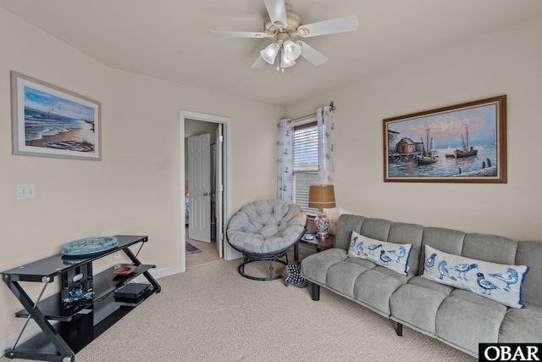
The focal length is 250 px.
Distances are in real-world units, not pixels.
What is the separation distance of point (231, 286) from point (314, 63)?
100 inches

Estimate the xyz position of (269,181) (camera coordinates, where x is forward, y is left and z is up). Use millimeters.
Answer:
(4359, 22, -15)

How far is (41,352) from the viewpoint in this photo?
5.94ft

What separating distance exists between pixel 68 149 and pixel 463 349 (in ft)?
11.5

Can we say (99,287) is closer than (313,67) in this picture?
Yes

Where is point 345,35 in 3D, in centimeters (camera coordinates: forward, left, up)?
(221, -65, 129)

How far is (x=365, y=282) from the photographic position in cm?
214

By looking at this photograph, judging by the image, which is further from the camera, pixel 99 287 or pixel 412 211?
pixel 412 211

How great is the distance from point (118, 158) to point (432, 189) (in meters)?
3.48

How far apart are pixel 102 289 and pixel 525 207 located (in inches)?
147

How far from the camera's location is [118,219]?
2895mm

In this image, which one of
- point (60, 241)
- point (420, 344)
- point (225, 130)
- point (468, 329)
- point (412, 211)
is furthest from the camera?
point (225, 130)

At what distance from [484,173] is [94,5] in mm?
3474

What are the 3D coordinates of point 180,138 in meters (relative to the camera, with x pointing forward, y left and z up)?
(3.39, 1.22, 0.57)

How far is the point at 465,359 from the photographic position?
68.3 inches

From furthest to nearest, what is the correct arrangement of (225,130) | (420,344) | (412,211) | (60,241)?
(225,130) > (412,211) > (60,241) > (420,344)

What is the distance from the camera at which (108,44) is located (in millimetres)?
2357

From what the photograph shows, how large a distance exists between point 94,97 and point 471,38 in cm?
377

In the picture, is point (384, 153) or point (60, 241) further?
point (384, 153)

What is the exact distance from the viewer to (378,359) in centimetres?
176

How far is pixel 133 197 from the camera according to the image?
9.91ft

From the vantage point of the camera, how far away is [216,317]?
7.57 ft

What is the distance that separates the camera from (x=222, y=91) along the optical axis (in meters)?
3.71
